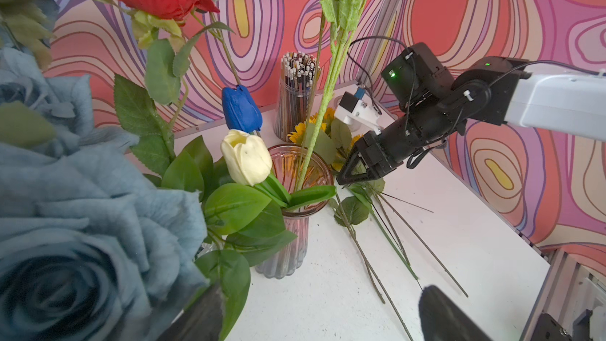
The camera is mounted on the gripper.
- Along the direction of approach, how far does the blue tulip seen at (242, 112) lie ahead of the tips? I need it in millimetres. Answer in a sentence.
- The gripper's remaining advance to be level with the blue tulip seen at (242, 112) is 152 millimetres.
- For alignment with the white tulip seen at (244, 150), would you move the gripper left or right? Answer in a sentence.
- The white tulip seen at (244, 150) is positioned to the gripper's left.
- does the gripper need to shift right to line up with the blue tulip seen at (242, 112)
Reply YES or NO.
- NO.
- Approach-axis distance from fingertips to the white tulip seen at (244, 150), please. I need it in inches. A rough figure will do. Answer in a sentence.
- Moving straight along its axis, the tool tip reaches the level of the white tulip seen at (244, 150) after 4 inches.
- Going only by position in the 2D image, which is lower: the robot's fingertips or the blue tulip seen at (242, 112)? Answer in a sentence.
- The robot's fingertips are lower in the 2D image.
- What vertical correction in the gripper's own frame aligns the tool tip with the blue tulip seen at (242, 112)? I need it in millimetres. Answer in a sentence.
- The TCP, moving up or down in the tool frame to center on the blue tulip seen at (242, 112), needs to go 24 millimetres up.
